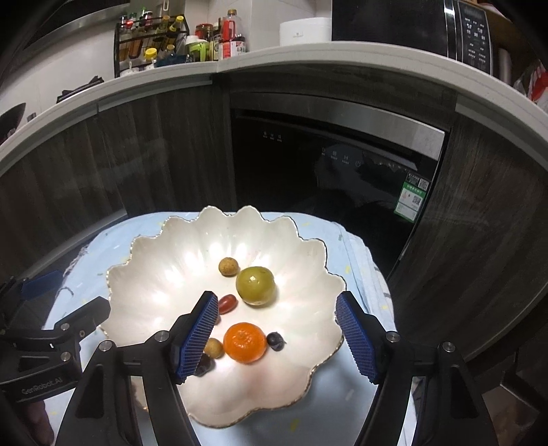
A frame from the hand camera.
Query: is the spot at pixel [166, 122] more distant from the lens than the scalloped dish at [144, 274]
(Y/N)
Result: Y
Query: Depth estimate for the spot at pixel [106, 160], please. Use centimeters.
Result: I'd estimate 41.5 cm.
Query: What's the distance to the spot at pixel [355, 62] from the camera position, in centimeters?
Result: About 24.2 cm.
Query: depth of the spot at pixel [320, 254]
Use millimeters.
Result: 245 mm, roughly.
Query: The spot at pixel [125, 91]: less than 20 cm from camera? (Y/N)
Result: N
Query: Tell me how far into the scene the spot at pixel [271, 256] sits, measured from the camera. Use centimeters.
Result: Approximately 29.2 cm.
